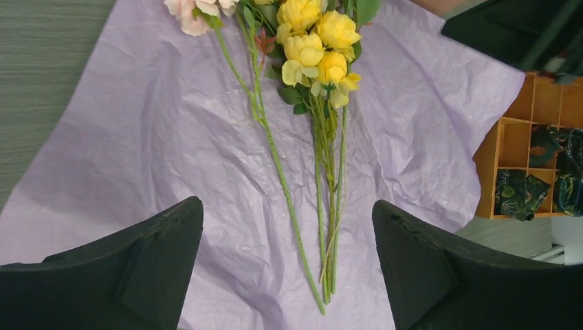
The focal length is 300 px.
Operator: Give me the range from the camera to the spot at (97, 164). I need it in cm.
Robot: Around 31.2 centimetres.
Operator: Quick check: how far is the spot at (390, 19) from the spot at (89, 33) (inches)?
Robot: The distance is about 15.8 inches.
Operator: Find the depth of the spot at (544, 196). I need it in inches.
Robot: About 18.8 inches from the camera.
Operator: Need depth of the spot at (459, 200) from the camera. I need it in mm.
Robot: Estimated at 425 millimetres.
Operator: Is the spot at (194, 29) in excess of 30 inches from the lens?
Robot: No
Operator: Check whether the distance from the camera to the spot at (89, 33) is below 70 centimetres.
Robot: Yes
